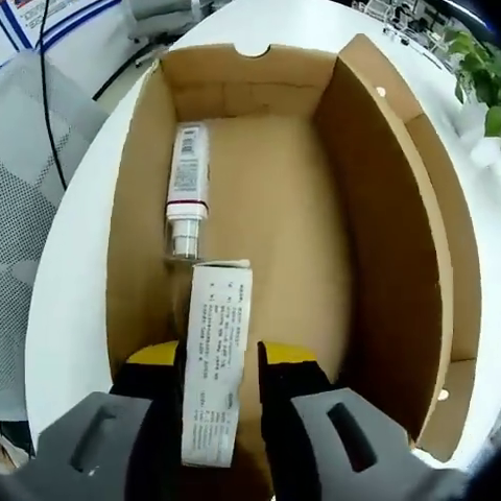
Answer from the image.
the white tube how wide The white tube is roughly 27 millimeters across.
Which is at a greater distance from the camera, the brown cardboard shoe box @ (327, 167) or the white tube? Of the brown cardboard shoe box @ (327, 167) and the white tube, the one with the larger depth is the brown cardboard shoe box.
